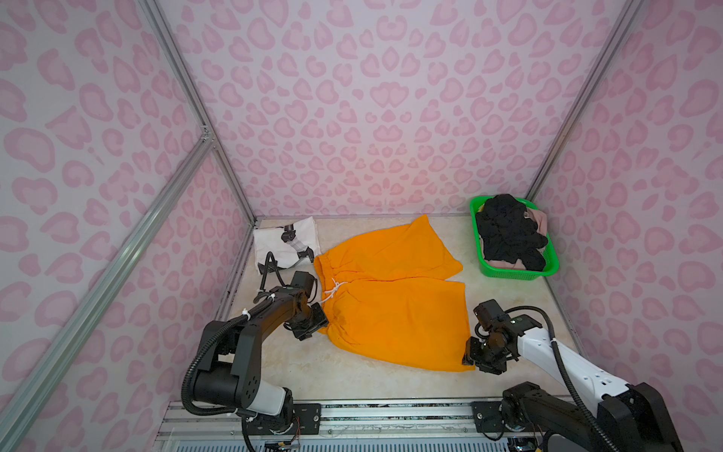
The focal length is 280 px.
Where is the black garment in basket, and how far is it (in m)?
(508, 235), 1.020 m
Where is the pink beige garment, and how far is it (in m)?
(540, 218), 1.055 m
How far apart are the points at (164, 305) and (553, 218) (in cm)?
130.8
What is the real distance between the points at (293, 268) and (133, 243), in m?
0.494
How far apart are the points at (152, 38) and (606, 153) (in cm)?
128.0
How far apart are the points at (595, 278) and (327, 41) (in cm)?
106.0
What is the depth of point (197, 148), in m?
0.883
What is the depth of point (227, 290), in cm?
106.0
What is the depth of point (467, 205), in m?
1.211
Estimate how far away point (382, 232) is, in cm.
118.1
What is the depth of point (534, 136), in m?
0.983
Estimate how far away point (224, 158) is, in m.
1.019
